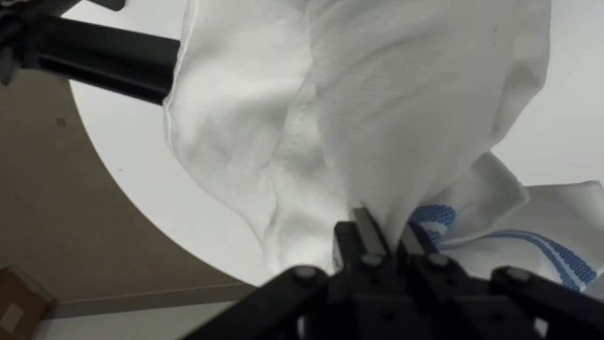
Input: From the camera, how far is the spot at pixel [155, 332]? I need it in centimetres.
Output: Approx. 224.5 cm.
Input: please estimate depth for the spot at pixel [58, 57]
I need it in centimetres.
Output: Approx. 42.4 cm.
Input: Is the spot at pixel [240, 73] more distant from the camera than 15 cm?
Output: Yes.
Input: Can you tell how far the spot at pixel [537, 170] is from the camera? I need it in centimetres.
Output: Approx. 70.9 cm.
Input: The spot at pixel [435, 195] nearer to the lens than the spot at pixel [15, 197]?
Output: Yes.
